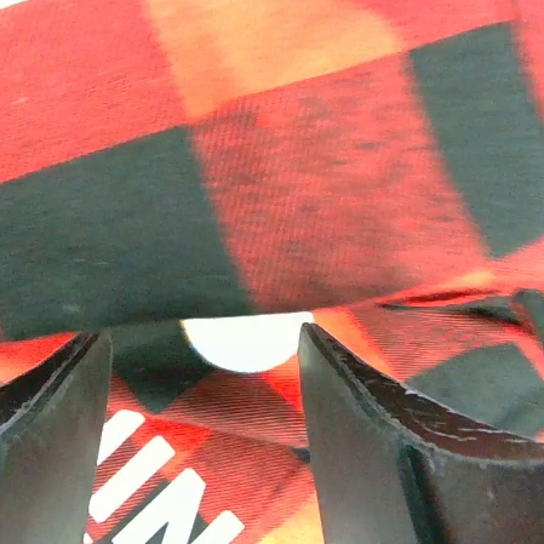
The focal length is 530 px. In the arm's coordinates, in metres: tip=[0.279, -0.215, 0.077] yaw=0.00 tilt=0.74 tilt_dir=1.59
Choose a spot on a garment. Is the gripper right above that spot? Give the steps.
Garment: pixel (16, 166)
Where the gripper would land: (207, 319)
Offset right in the picture ≈ -0.028 m
Offset up in the picture ≈ 0.045 m
Picture right, in the arm's axes = (cos(yaw), sin(yaw)) = (cos(0.00), sin(0.00)) = (1.000, 0.000)
Picture up, in the arm's axes = (-sin(yaw), cos(yaw)) = (0.000, 1.000)
Move = offset right * picture right + offset up * picture up = -0.028 * (1.000, 0.000) + 0.045 * (0.000, 1.000) = (-0.028, 0.045) m
Goal = tip + move = (0.279, -0.215) + (-0.028, 0.045) = (0.251, -0.170) m
Length of the move = sqrt((-0.028)^2 + 0.045^2) = 0.053 m
Lined up (within 0.02 m)? 0.053 >= 0.02, so no
